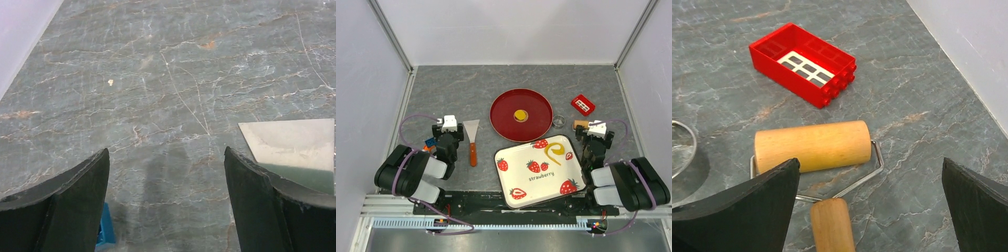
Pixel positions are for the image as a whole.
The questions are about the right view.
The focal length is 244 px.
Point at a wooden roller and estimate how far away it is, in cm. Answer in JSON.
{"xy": [812, 146], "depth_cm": 19.8}
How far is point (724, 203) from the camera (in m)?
0.081
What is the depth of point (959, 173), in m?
0.120
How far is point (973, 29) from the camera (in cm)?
35.1
